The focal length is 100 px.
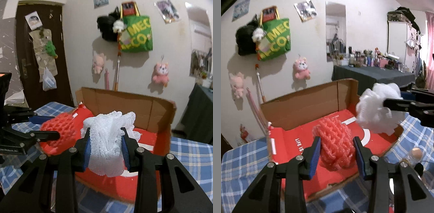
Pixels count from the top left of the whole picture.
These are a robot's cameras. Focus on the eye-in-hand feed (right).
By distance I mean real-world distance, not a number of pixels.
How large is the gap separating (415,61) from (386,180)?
7.659ft

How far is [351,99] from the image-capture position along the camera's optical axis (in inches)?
17.10

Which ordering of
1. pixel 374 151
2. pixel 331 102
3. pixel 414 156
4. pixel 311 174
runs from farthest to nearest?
pixel 331 102 > pixel 374 151 > pixel 414 156 > pixel 311 174

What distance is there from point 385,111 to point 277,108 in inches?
11.93

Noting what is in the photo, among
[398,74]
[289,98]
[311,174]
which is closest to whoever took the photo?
[311,174]

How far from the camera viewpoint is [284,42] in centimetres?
69.2

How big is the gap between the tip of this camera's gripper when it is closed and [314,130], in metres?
0.03

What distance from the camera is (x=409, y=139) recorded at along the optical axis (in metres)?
0.27

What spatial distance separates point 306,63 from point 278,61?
1.056ft

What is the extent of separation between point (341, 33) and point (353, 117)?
3.932ft

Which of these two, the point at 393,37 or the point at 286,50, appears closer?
the point at 286,50

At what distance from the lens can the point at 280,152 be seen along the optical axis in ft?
0.81

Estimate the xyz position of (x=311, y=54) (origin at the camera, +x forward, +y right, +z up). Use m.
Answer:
(1.051, -0.199, 0.603)

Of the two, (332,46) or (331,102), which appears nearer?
(331,102)

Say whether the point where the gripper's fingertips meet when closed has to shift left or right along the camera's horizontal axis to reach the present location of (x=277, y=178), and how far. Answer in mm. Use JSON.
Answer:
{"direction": "left", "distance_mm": 53}

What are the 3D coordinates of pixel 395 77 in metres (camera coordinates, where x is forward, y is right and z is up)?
(0.861, 0.704, 0.318)

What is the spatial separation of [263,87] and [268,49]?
1.474 feet

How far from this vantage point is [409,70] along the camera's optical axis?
1.38 metres

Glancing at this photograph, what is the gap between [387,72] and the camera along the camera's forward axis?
1.00 m

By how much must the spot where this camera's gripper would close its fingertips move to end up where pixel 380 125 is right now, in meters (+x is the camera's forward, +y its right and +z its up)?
(0.018, 0.075, 0.015)

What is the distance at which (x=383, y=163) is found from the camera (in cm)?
5.9

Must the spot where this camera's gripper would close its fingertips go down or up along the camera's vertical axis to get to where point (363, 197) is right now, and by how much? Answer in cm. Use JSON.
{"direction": "down", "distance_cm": 16.7}

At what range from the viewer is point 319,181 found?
19.7 cm

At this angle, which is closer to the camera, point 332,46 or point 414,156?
point 414,156

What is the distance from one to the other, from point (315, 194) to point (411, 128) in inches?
16.70

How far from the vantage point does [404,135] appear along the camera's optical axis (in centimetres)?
28.6

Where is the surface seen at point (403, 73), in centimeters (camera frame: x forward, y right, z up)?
(107.1, 106.3, 50.2)
